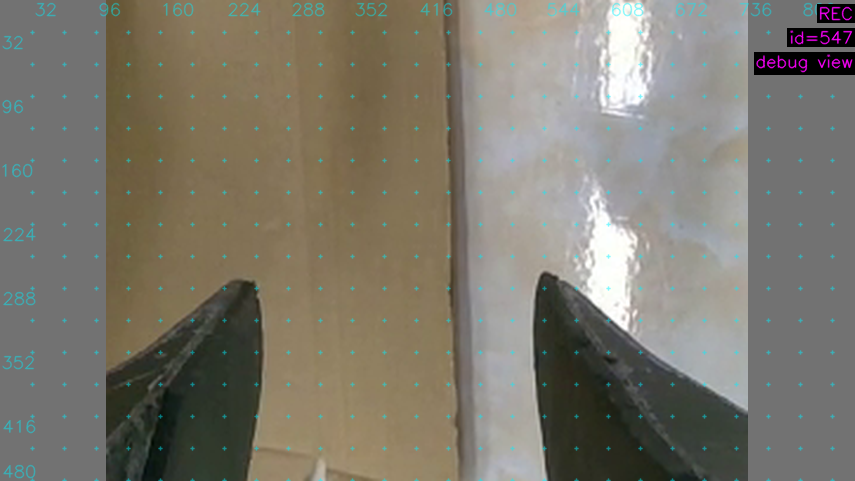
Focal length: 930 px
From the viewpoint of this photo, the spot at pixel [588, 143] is 24 cm away.
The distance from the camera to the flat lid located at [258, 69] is 27 cm.
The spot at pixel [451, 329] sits 27 cm from the camera.
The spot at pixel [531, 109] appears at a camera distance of 25 cm.
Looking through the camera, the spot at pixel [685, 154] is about 23 cm away.
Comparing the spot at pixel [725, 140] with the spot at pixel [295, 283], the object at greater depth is the spot at pixel [295, 283].
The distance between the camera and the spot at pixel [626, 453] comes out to 9 cm.
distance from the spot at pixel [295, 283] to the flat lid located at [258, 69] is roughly 7 cm
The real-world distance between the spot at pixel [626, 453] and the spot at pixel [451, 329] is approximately 18 cm.
